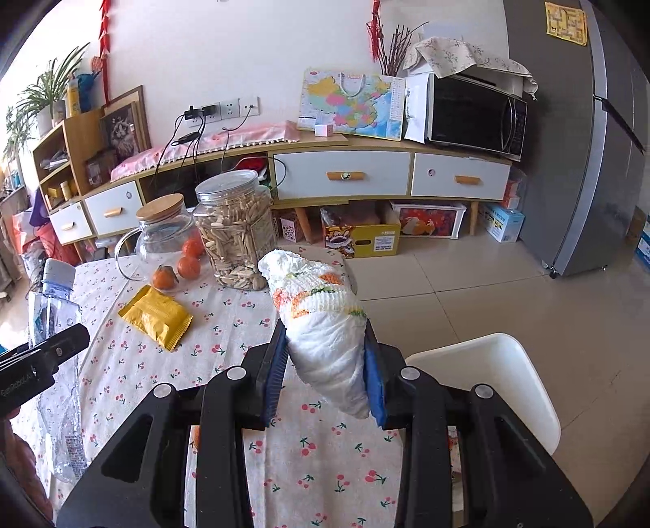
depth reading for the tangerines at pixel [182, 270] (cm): 35.3
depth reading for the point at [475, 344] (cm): 31.5
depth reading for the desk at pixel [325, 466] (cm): 16.6
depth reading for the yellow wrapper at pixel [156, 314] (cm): 28.2
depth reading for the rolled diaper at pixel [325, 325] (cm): 10.1
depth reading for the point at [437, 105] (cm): 63.5
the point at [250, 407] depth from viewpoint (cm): 6.4
